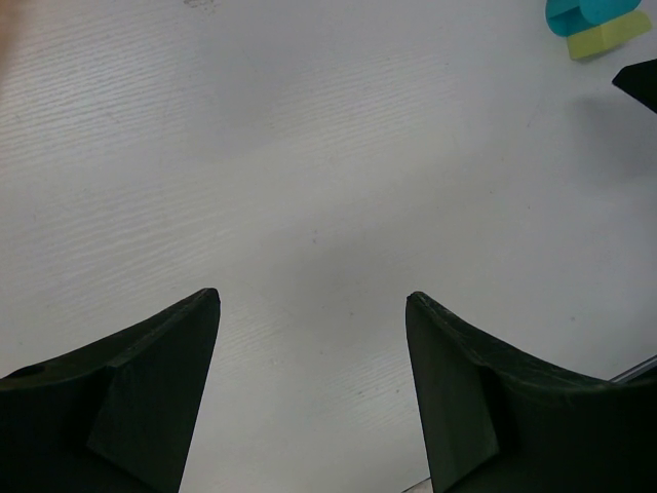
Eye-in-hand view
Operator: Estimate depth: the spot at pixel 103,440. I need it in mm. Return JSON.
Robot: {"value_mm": 74}
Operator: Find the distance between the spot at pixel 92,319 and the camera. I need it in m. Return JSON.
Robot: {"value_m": 0.270}
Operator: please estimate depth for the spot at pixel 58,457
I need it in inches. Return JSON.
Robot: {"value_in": 2.5}
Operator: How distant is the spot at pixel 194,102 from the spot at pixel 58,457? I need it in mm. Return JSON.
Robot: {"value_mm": 239}
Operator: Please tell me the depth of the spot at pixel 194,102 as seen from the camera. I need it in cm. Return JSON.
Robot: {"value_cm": 26.0}
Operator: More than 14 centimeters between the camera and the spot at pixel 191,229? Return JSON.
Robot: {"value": true}
